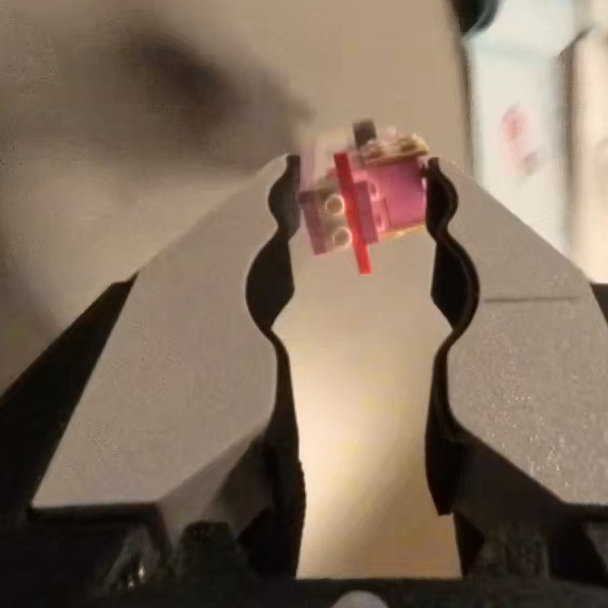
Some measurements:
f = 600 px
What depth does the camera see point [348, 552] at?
Around 0.21 m.
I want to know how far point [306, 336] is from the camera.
Somewhere near 0.19 m.
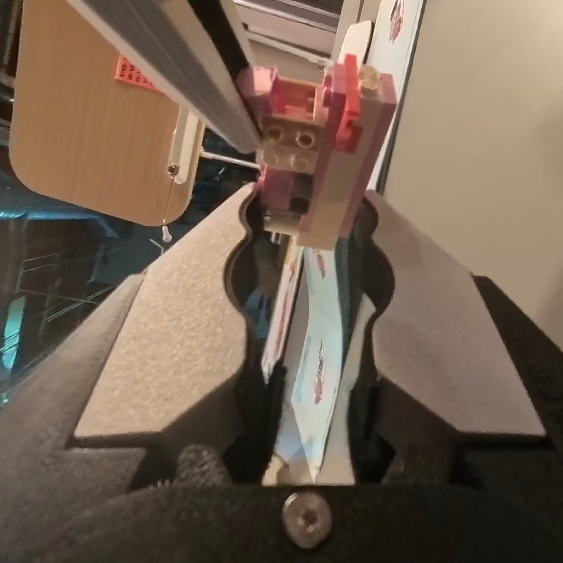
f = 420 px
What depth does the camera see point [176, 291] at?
Around 0.09 m.
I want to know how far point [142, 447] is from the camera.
Somewhere near 0.07 m.
